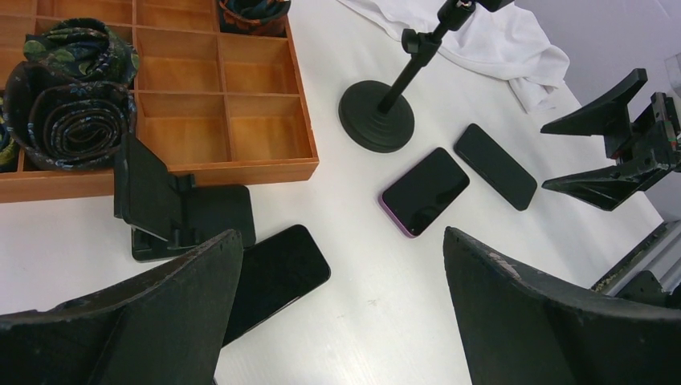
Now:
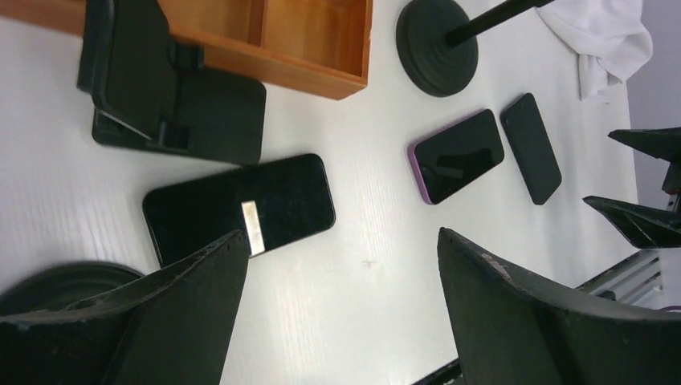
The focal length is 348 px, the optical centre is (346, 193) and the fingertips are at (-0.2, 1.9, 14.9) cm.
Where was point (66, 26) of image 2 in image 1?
[104, 191]
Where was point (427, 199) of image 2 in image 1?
[408, 234]
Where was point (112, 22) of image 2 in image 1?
[127, 173]
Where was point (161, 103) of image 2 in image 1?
[170, 215]
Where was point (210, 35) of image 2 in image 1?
[196, 164]
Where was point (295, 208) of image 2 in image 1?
[294, 270]
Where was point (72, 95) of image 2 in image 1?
[116, 233]
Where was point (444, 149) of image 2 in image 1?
[409, 189]
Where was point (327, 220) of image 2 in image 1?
[323, 274]
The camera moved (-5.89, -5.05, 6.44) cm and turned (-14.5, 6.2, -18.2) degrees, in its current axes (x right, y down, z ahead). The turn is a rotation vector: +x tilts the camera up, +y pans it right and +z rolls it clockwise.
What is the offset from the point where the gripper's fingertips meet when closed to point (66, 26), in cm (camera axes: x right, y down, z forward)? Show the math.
Match in image 1: (104, 191)
Lens distortion: small
With the camera's turn undone = (104, 191) rotated by (14.5, -6.2, 18.2) degrees = (55, 2)
Parallax in y = 2 - 26 = -24 px
Pixels from centre = 2 - 193 = -191 px
Depth = (focal length * move down - pixels from centre * move ahead) / parallax = (348 * (-5.05) - (-191) * 6.44) / (-24) = (-1757.4 - (-1230.04)) / (-24) = -527.36 / (-24) = 22.0 cm
Right of the camera ≈ -17.9 cm
Down from the camera ≈ -10.7 cm
From the fingertips = (right, down, depth) - fingertips = (-17.9, -10.7, 22.0) - (-0.2, 1.9, 14.9) = (-17.7, -12.6, 7.1) cm
Between the fingers? no
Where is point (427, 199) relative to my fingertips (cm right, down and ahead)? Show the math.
Match in image 1: (408, 234)
Lens distortion: small
With the camera's turn undone = (408, 234) rotated by (14.5, -6.2, 18.2) degrees = (368, 158)
Parallax in x = 368 - 427 = -59 px
Pixels from centre = 368 - 346 = 22 px
Depth = (focal length * move right - pixels from centre * move ahead) / parallax = (348 * (-5.89) - 22 * 6.44) / (-59) = (-2049.72 - 141.68) / (-59) = -2191.4 / (-59) = 37.1 cm
Right of the camera = (x - centre x) * depth / focal length = (427 - 346) * 37.1 / 348 = 8.6 cm
Down from the camera = (y - centre y) * depth / focal length = (199 - 193) * 37.1 / 348 = 0.6 cm
From the fingertips = (right, down, depth) - fingertips = (8.6, 0.6, 37.1) - (-0.2, 1.9, 14.9) = (8.8, -1.3, 22.2) cm
Between the fingers? no
